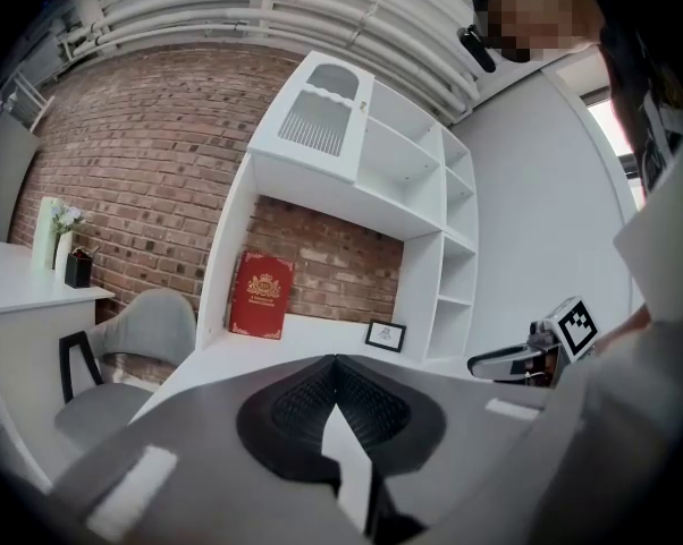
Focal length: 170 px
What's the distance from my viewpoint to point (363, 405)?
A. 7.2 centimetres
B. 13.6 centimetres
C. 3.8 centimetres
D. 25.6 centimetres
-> A
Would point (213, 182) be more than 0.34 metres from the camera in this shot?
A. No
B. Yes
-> B
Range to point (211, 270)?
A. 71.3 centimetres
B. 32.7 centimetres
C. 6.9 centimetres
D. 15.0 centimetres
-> B
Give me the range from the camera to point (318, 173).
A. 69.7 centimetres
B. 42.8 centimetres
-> B
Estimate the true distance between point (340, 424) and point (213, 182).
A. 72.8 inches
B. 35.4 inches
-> B
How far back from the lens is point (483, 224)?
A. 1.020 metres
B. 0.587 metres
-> A
